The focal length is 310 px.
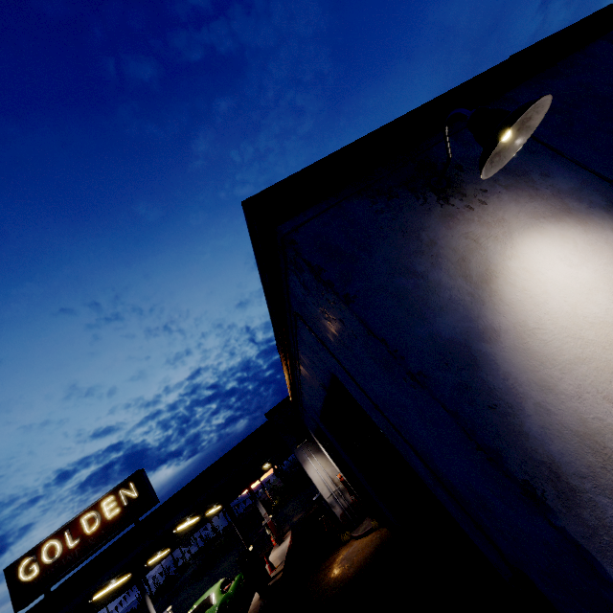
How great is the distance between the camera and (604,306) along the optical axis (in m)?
1.80

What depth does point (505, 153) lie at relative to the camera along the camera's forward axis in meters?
1.89

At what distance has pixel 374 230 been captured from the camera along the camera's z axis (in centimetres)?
206

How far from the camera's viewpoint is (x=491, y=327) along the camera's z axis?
1746 mm

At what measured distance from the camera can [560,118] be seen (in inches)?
103

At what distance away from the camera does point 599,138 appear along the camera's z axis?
2498 millimetres

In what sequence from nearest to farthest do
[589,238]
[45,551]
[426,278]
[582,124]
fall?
[426,278] → [589,238] → [582,124] → [45,551]

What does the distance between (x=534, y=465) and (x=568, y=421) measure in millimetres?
298

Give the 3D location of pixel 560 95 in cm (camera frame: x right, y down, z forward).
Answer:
(230, -191, 277)

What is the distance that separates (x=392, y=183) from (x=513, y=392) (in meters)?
1.58

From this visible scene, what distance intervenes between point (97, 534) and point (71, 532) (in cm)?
104

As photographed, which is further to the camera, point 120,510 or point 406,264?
point 120,510

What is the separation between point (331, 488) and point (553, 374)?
11077 mm

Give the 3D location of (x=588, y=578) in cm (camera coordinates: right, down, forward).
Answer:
(125, 121, 136)

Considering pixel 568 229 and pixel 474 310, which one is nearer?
pixel 474 310

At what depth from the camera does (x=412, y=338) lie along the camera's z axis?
171 cm

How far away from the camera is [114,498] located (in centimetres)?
1246

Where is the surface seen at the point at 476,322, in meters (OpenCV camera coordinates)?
(0.98, 0.09, 1.76)

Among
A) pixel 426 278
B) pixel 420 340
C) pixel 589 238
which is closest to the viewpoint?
pixel 420 340

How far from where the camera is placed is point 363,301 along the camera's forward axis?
1821 mm

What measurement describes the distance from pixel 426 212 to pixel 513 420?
4.54 ft

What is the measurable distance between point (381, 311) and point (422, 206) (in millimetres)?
909
